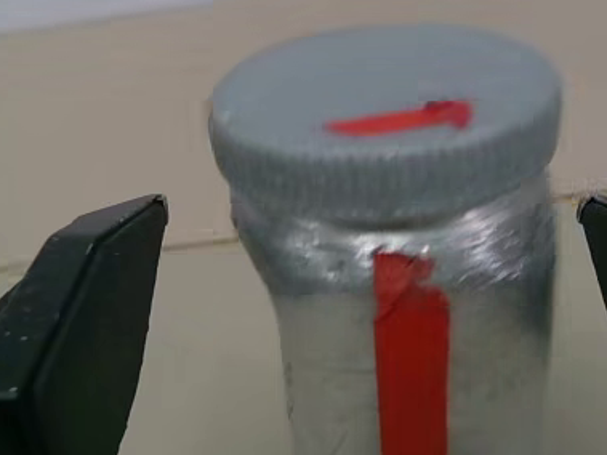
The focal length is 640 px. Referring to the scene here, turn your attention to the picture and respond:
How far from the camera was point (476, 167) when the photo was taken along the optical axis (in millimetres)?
67

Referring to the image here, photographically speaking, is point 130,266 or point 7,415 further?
point 130,266

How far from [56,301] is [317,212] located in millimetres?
28

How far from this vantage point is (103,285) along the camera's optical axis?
7.3cm

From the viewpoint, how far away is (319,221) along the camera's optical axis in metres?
0.07

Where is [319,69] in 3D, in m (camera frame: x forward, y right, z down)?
(0.077, 0.002, -0.019)

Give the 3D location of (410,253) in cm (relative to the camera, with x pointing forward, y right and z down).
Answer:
(6.9, 1.2, 0.3)

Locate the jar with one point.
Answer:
[406, 354]

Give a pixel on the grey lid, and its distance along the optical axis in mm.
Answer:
(381,120), 67 mm

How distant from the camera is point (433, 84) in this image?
7.2cm

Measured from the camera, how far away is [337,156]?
2.49 inches

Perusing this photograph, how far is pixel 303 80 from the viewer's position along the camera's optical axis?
2.97 inches

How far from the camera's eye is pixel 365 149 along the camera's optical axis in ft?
0.21

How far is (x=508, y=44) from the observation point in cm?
8.1

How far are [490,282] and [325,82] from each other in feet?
0.10

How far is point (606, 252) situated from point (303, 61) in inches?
2.06

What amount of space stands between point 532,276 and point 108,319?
51 millimetres
